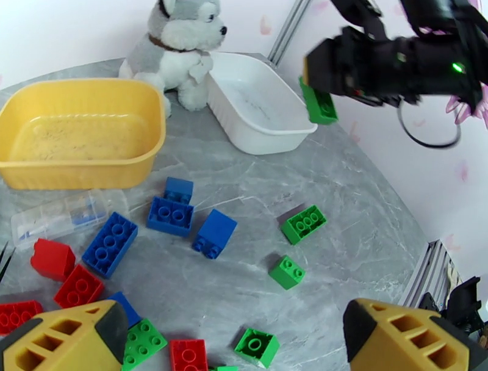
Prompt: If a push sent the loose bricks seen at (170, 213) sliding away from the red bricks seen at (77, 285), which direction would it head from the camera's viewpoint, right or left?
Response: right

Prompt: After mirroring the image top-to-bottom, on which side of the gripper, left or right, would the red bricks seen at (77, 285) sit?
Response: left

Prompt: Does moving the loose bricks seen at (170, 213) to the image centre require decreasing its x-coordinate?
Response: no

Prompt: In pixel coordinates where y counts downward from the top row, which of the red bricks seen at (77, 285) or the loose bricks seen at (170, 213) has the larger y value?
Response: the red bricks

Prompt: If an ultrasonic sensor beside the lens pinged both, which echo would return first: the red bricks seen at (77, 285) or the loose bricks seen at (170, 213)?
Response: the red bricks

